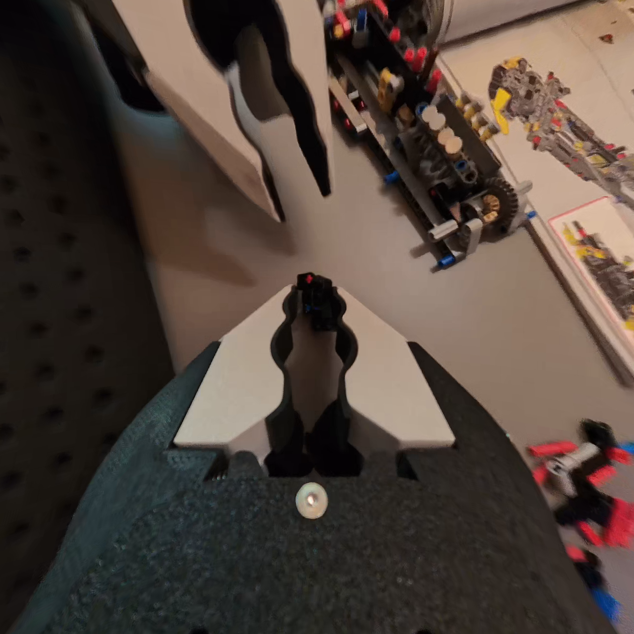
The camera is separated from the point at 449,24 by 18.0 cm.
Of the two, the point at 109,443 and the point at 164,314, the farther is the point at 164,314.
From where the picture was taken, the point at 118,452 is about 6.1 cm away.
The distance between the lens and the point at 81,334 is 13.4 cm.
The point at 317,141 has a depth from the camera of 11.7 cm.
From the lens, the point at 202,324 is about 15.7 cm away.
